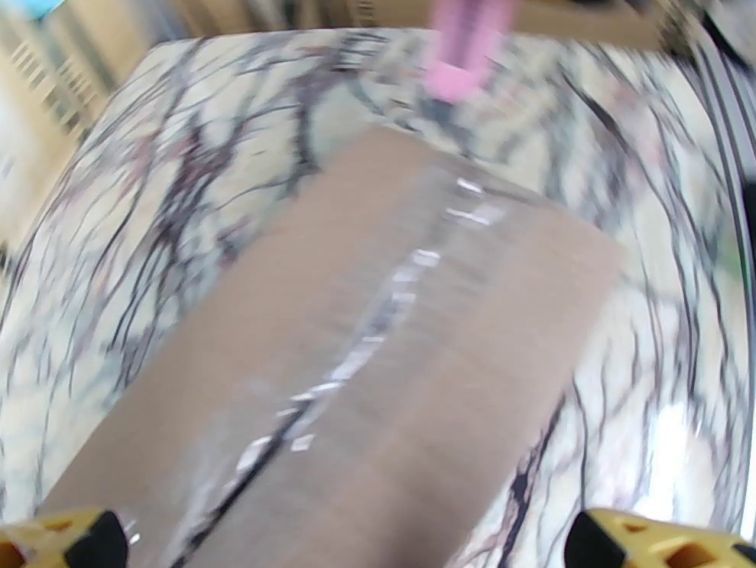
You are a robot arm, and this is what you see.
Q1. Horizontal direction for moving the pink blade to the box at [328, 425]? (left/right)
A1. Left.

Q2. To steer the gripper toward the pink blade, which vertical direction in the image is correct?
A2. Up.

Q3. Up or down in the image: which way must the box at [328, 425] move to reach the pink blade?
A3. Up.

